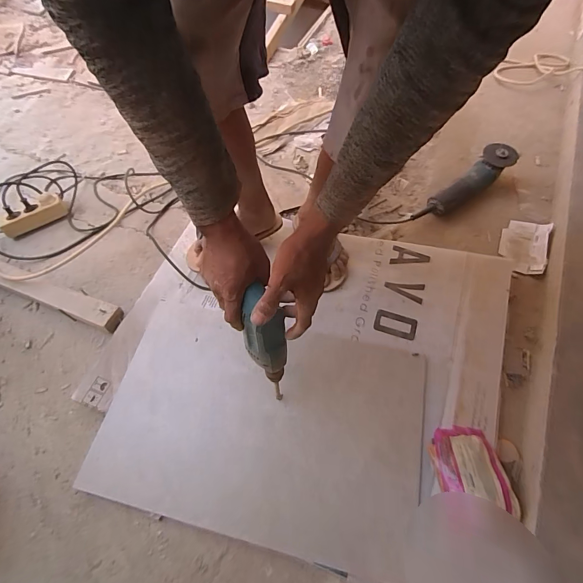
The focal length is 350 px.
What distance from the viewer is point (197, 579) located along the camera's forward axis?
0.581 metres

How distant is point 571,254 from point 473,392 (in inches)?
14.56

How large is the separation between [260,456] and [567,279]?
708 millimetres

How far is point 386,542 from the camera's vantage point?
58.4cm

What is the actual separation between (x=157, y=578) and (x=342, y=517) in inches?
12.52

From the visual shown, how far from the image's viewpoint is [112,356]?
0.743 m

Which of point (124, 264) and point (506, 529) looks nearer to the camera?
point (506, 529)

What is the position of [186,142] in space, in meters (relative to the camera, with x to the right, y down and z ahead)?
(-0.114, -0.161, 0.375)

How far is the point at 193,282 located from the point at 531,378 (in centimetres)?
74.5

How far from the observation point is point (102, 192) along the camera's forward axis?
1020 millimetres

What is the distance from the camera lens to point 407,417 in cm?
67.5

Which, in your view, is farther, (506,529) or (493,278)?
(493,278)

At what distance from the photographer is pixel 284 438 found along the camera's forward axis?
66.7cm

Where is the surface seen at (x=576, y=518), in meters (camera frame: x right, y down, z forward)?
(0.424, 0.339, 0.546)

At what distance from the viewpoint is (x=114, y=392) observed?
2.342 feet

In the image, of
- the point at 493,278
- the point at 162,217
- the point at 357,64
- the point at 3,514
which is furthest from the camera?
the point at 162,217

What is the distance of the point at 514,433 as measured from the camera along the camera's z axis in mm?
675

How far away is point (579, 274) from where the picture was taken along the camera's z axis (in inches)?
29.02

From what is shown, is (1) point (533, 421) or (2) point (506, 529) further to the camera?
(1) point (533, 421)

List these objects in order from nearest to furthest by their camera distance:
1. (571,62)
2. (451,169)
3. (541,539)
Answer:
(541,539)
(451,169)
(571,62)

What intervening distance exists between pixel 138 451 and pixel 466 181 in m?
0.971

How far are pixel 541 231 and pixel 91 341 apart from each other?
1.096 m

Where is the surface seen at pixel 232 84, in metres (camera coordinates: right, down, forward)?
(-0.086, -0.300, 0.503)
